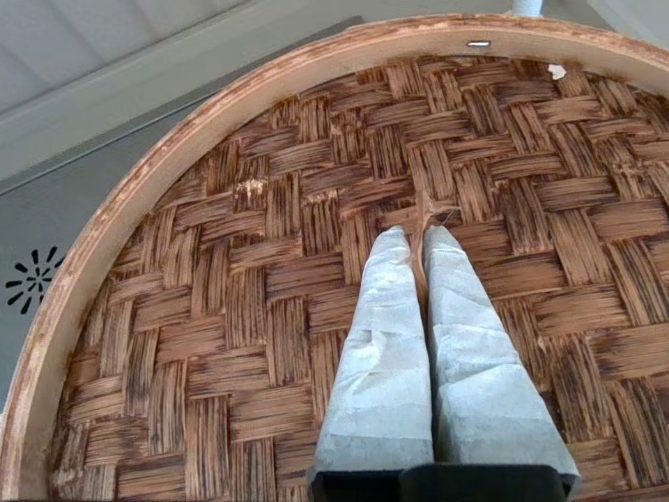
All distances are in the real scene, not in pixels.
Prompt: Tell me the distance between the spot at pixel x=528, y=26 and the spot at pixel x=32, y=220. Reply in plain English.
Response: Around 59.5 cm.

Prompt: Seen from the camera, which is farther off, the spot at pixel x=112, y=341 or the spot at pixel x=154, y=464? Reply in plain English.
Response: It's the spot at pixel x=112, y=341.

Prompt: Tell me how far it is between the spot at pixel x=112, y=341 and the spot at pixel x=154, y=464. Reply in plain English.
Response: Roughly 4.3 cm in a straight line.

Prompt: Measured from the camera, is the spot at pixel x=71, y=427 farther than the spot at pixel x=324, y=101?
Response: nope

